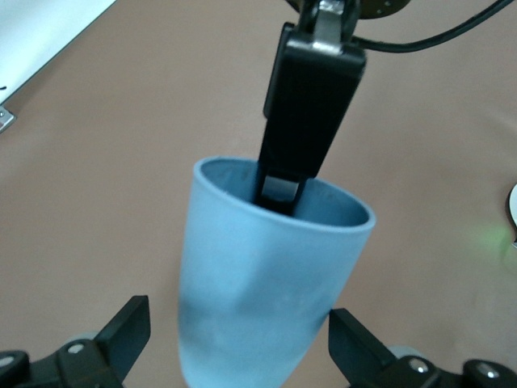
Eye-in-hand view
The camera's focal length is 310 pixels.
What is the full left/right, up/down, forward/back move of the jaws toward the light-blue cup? right: 12 mm, up: 34 mm, back: 32 mm
